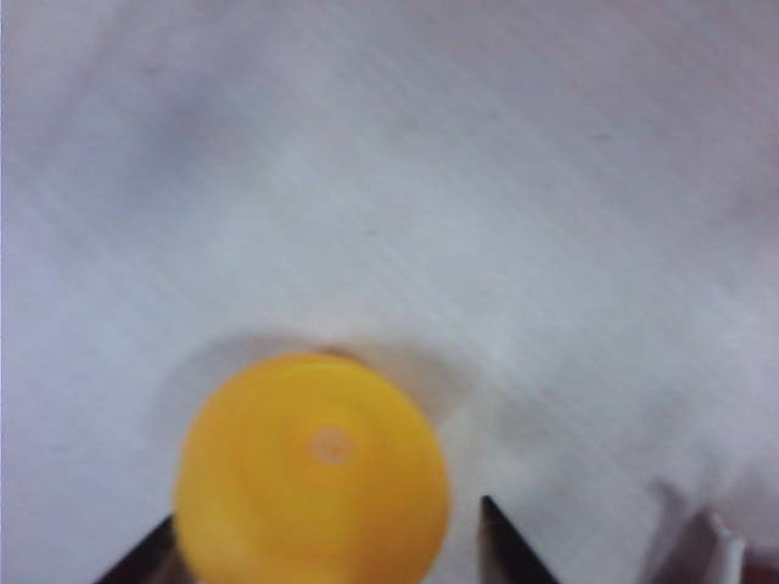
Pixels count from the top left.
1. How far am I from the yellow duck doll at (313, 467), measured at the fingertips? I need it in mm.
About 12 mm
